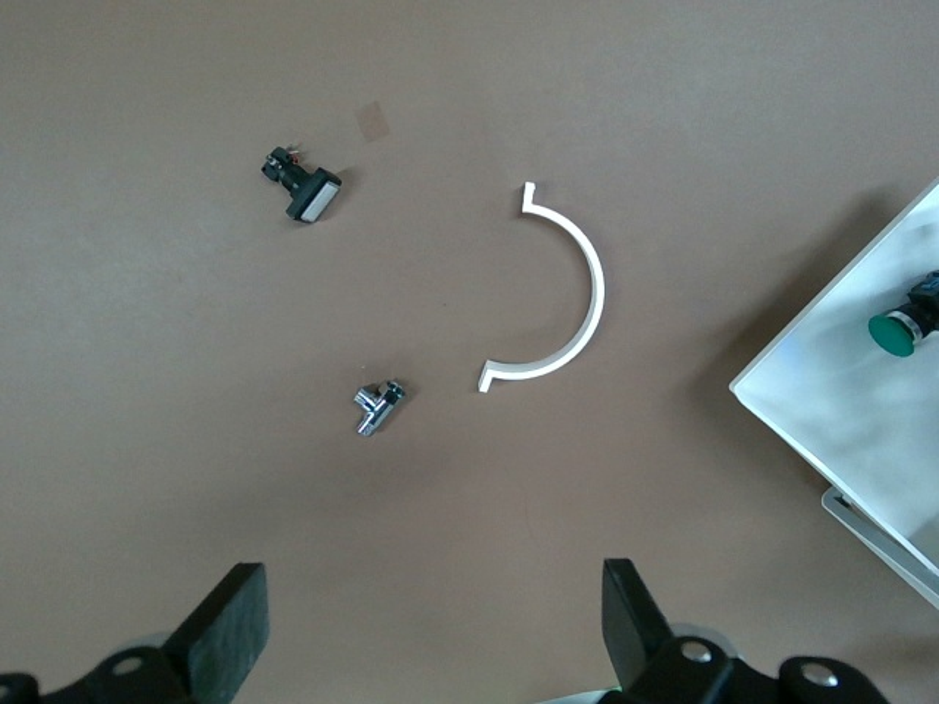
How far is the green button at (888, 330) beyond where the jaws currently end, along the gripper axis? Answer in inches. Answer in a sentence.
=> The forward distance from the fingertips along the gripper's axis to the green button at (888, 330) is 11.0 in.
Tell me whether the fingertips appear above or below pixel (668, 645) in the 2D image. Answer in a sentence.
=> The fingertips appear above pixel (668, 645) in the 2D image.
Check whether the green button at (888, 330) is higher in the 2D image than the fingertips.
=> Yes.
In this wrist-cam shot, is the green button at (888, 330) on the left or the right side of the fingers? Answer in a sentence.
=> To bring the tool in line with the green button at (888, 330), nudge it right.
